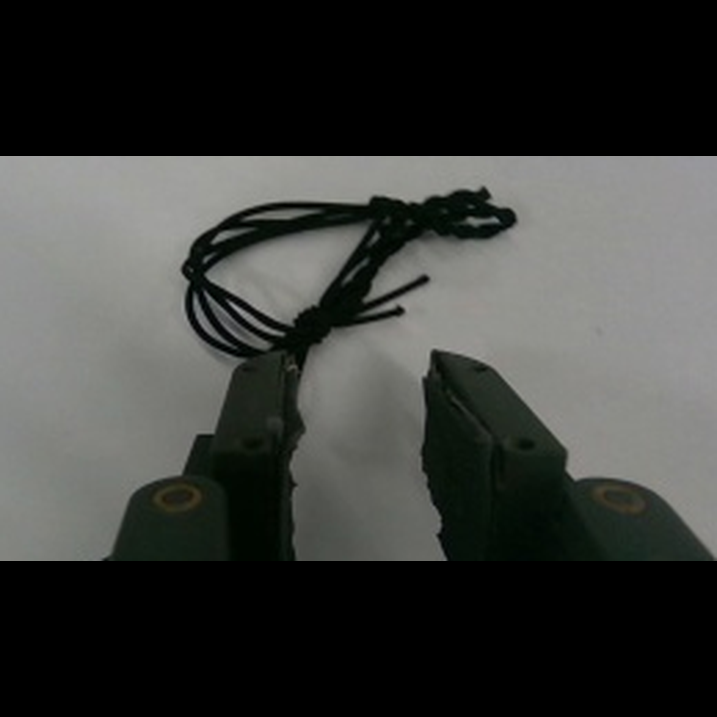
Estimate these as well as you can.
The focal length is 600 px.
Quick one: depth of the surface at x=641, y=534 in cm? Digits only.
6.5
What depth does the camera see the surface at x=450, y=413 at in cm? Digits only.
8.7
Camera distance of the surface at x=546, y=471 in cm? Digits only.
7.3
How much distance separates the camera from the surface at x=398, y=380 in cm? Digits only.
12.8
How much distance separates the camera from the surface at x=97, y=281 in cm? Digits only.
13.1
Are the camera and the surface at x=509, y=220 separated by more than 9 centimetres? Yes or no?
yes
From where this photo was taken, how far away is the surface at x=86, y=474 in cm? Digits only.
12.8
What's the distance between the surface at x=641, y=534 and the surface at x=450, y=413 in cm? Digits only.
2.9
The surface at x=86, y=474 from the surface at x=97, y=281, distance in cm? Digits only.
4.3
